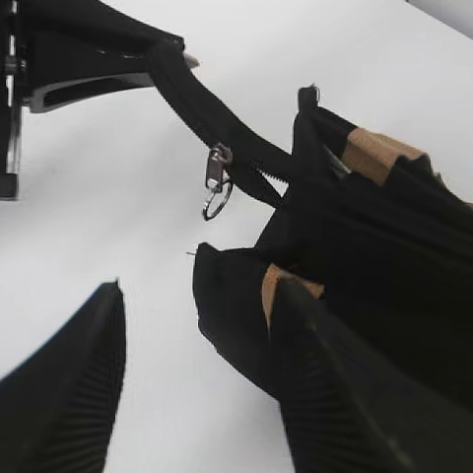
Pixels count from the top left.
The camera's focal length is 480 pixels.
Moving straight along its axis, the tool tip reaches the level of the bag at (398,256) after eight centimetres.
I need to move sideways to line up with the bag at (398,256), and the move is nine centimetres to the right.
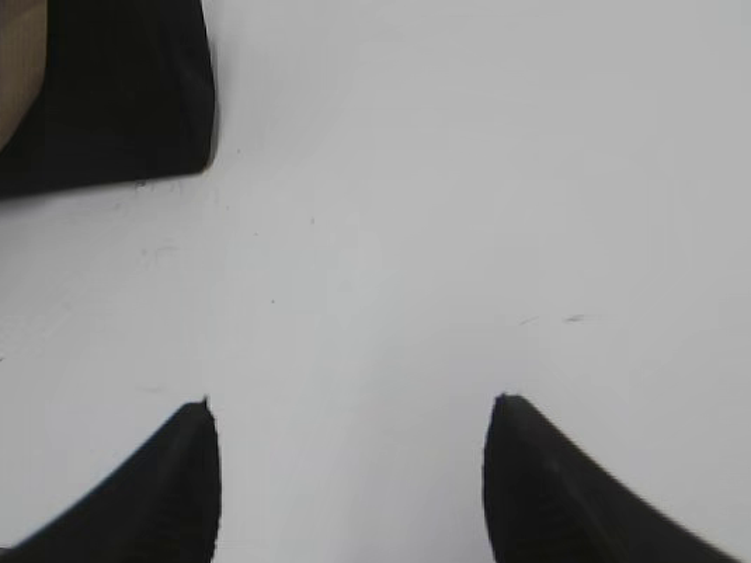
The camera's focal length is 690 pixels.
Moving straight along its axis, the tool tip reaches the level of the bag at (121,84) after thirty-three centimetres.
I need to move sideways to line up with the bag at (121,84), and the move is thirteen centimetres to the left.
